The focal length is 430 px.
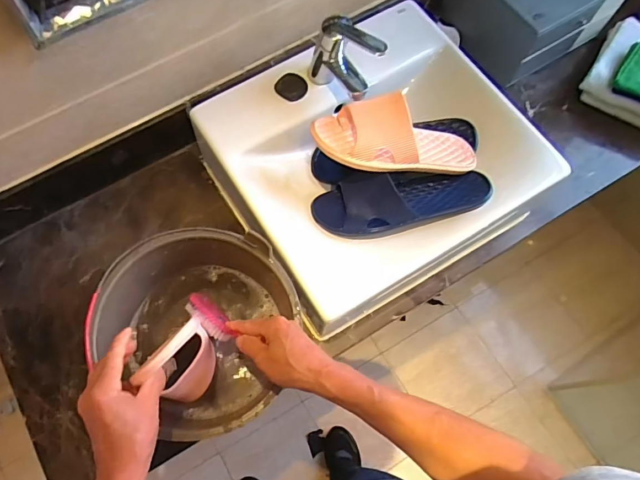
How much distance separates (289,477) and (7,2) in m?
1.288

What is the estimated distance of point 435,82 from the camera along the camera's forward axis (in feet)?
2.514

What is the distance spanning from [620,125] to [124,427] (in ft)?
2.995

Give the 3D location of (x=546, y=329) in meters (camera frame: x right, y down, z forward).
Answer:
(0.756, 0.312, 1.518)

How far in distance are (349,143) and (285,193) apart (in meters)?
0.152

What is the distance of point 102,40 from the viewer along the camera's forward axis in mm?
600

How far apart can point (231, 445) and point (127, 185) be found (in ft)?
2.948

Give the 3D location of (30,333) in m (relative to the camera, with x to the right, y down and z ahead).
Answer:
(-0.519, 0.167, 0.708)

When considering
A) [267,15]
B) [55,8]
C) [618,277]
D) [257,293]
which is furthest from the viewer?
[618,277]

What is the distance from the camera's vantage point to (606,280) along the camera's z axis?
4.528ft

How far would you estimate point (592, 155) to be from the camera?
85.4cm

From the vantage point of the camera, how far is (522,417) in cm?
130.4

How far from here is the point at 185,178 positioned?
0.827 meters

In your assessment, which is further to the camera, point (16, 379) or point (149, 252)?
point (16, 379)

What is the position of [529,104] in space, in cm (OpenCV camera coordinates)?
(38.3, -24.5, 88.0)

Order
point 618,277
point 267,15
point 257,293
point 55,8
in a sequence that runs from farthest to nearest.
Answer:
point 618,277, point 267,15, point 257,293, point 55,8

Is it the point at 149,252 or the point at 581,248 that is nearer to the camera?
the point at 149,252

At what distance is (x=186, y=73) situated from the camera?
0.735 meters

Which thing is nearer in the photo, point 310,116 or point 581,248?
point 310,116

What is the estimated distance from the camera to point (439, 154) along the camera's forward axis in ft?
2.316

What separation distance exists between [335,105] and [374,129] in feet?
0.414

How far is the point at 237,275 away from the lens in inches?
26.32

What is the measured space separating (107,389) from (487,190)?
0.594 meters
